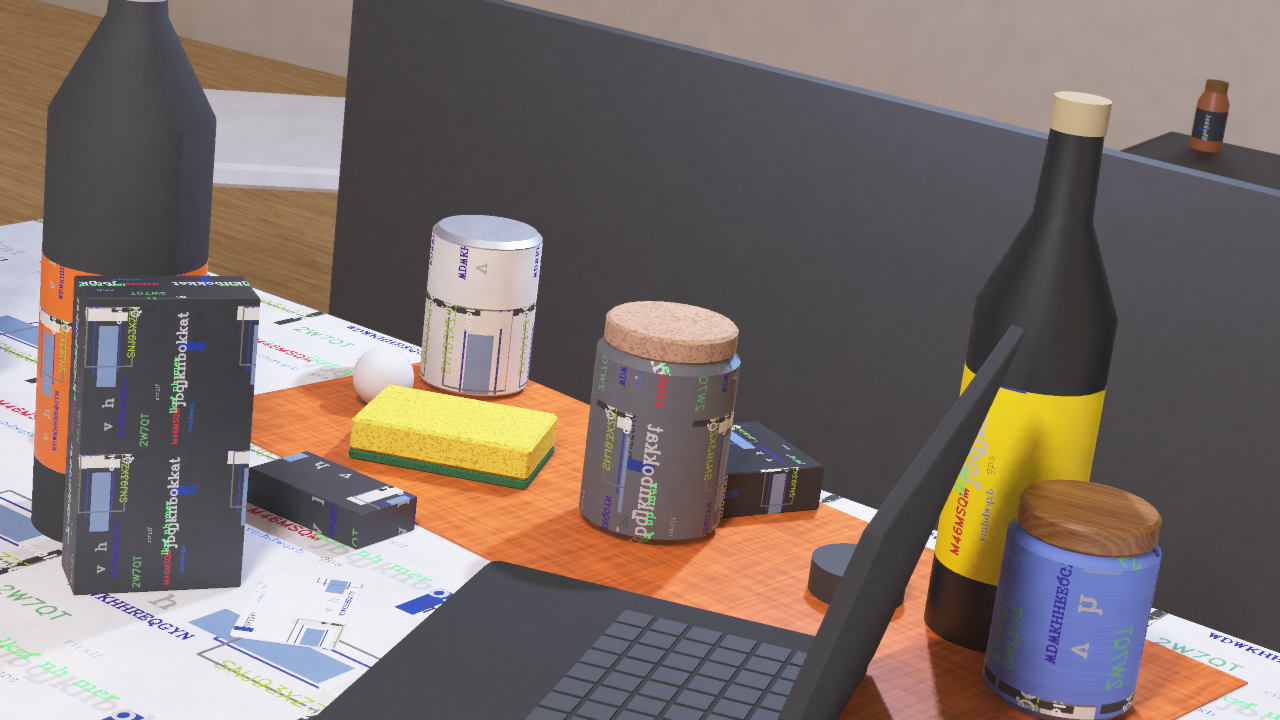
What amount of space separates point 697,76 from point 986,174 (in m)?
0.27

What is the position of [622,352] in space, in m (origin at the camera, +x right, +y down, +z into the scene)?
(-0.010, -0.004, 1.371)

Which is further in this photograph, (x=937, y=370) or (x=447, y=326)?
(x=937, y=370)

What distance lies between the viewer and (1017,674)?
4.022 ft

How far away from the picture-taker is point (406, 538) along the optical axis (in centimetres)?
136.5

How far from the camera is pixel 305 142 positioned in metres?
3.02

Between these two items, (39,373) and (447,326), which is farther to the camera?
(447,326)

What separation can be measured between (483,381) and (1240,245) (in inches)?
21.34

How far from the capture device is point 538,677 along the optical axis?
1181mm

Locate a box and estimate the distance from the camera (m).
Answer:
[331, 499], 1.350 m

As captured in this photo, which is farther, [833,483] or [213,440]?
[833,483]

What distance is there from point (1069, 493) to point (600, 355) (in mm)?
293

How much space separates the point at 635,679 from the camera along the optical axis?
3.901 ft

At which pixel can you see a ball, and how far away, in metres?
(381, 371), 1.545 metres

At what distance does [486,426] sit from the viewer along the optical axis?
4.844 feet

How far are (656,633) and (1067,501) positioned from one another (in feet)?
0.73

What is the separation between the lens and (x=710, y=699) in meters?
1.18

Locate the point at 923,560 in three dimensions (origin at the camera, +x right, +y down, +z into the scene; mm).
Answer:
(168, 119, 1420)

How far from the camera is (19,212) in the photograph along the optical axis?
4.25 metres
